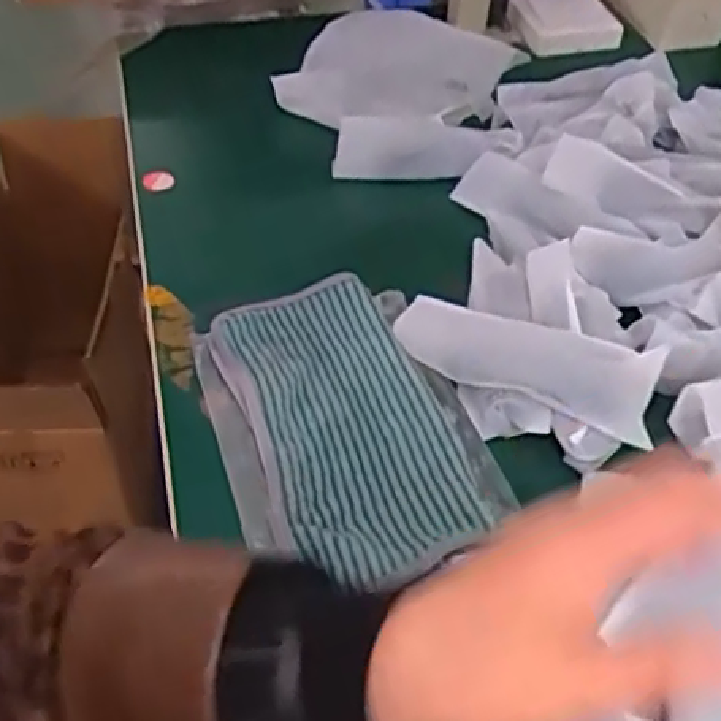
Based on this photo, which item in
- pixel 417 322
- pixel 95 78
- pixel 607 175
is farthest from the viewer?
pixel 95 78

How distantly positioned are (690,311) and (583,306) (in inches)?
2.61

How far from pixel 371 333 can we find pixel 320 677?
32.6 cm

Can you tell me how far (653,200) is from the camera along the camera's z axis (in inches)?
24.23

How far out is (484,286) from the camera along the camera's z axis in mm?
593

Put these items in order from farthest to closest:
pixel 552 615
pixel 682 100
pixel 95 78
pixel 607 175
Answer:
pixel 95 78 → pixel 682 100 → pixel 607 175 → pixel 552 615

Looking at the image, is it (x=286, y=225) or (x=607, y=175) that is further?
(x=286, y=225)

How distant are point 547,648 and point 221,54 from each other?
71.8cm

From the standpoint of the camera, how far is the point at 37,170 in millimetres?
1385

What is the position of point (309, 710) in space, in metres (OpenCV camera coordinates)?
(-0.016, 0.108, 0.280)

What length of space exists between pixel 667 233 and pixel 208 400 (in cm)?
33.1

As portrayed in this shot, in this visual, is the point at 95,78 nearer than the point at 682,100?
No

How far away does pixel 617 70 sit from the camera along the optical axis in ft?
2.496

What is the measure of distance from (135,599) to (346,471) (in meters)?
0.216

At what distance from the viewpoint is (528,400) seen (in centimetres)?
52.4

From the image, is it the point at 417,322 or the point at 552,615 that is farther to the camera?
the point at 417,322

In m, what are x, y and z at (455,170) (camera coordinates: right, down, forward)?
(0.075, -0.150, 0.702)

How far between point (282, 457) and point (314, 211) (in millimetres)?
301

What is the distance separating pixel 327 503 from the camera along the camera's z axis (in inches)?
19.53

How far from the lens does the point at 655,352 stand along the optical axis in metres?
0.517

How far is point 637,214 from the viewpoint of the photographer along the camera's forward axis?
62.1 centimetres

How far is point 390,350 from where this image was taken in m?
0.569

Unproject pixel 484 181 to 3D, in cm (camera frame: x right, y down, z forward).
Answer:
(9.0, -13.1, 65.1)
